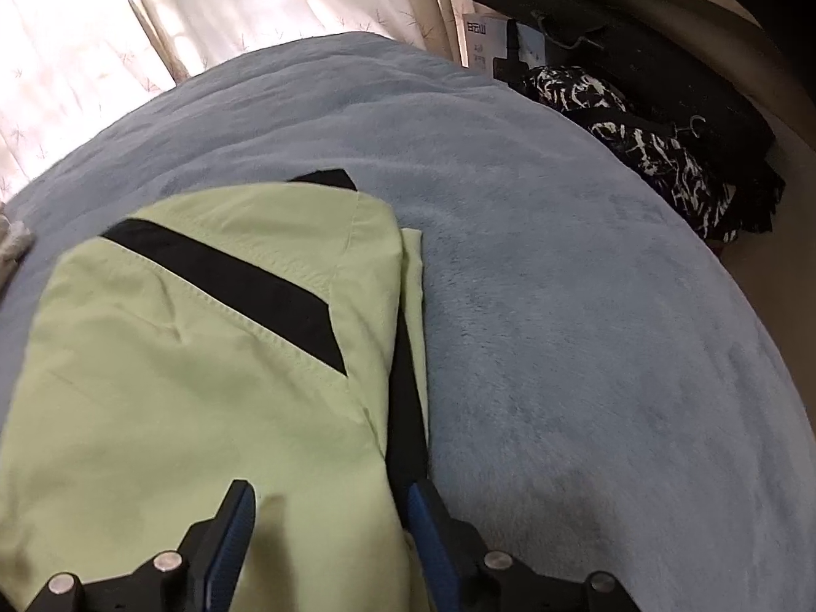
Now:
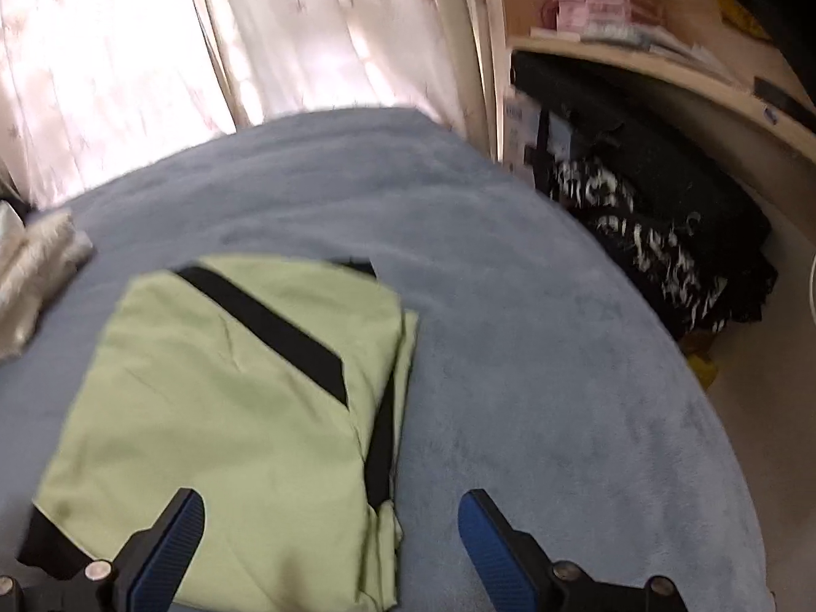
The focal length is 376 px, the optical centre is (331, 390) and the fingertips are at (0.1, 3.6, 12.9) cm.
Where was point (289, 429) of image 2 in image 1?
[262, 420]
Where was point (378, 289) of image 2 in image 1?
[360, 198]
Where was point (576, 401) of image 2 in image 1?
[653, 329]
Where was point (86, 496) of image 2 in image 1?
[23, 549]
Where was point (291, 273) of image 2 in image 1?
[241, 200]
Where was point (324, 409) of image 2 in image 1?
[309, 381]
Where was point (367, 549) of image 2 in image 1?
[408, 603]
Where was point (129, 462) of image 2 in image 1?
[60, 498]
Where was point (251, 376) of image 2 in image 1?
[199, 349]
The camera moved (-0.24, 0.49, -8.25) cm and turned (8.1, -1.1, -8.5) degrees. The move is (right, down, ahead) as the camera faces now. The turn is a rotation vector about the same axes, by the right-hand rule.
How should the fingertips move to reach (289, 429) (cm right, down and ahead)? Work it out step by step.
In image 1: (262, 420)
Lens distortion: small
With the camera's turn undone = (262, 420) rotated by (-8.1, 1.1, 8.5) degrees = (260, 464)
Shift in y = 464 - 429 = 35 px
Pixels from centre = 464 - 390 = 74 px
Depth = (focal length × move down - pixels from centre × move ahead) / shift = (376 × 0.49 - 74 × (-8.25)) / 35 = (184.24 - (-610.5)) / 35 = 794.74 / 35 = 22.7 cm
Right of the camera = (x - centre x) × depth / focal length = (289 - 331) × 22.7 / 376 = -2.5 cm
Down from the camera = (y - centre y) × depth / focal length = (429 - 390) × 22.7 / 376 = 2.4 cm
From the fingertips = (right, down, depth) - fingertips = (-2.5, 2.4, 22.7) - (0.1, 3.6, 12.9) = (-2.6, -1.2, 9.8) cm
Would closing now pinch that exact spot? no
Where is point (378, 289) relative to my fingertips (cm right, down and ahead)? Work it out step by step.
In image 1: (360, 198)
Lens distortion: too large to triangulate
Estimated depth ≈ 29.8 cm
Right of the camera ≈ 3.8 cm
Down from the camera ≈ -8.3 cm
From the fingertips = (right, down, depth) - fingertips = (3.8, -8.3, 29.8) - (0.1, 3.6, 12.9) = (3.7, -11.9, 16.9) cm
Would closing now pinch that exact spot? no
